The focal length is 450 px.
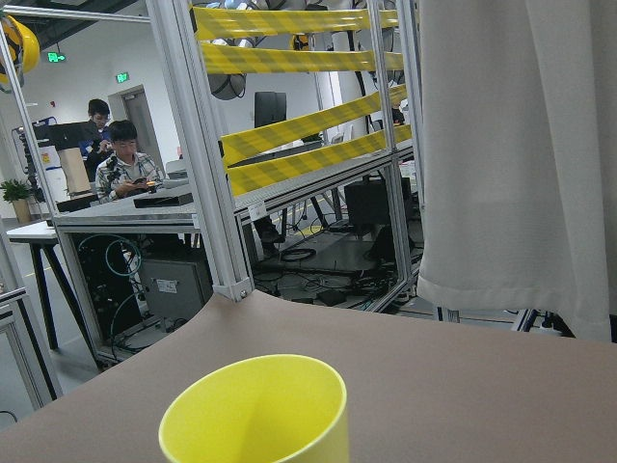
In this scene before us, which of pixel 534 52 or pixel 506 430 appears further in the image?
pixel 534 52

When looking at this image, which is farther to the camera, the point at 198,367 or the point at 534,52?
the point at 534,52

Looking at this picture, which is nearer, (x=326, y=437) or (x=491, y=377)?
(x=326, y=437)

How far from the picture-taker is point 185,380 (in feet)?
1.292

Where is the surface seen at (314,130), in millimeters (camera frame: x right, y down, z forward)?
(25, -416, 1816)

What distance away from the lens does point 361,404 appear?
1.047 ft

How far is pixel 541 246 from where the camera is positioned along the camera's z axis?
903 millimetres

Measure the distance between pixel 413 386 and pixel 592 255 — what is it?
1.989 ft

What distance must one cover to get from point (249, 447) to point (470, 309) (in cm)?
86.3

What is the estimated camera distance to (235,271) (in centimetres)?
52.8

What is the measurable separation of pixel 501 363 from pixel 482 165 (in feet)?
2.210

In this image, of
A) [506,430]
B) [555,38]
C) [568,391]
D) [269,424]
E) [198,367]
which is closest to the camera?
[269,424]

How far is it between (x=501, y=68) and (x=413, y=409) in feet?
2.566

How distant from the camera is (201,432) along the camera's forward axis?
205mm

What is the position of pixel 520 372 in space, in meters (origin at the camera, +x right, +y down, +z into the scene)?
(0.152, 0.100, 0.320)

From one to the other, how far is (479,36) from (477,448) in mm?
834

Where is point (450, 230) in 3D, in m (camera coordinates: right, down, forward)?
(0.308, -0.007, 0.968)

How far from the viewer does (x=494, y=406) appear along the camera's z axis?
292mm

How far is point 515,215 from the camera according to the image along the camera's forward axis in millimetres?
914

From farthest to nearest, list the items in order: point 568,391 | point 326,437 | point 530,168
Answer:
point 530,168 → point 568,391 → point 326,437

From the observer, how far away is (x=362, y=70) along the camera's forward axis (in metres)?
2.289

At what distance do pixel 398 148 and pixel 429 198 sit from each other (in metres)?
1.501

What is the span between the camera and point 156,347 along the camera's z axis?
1.522 ft
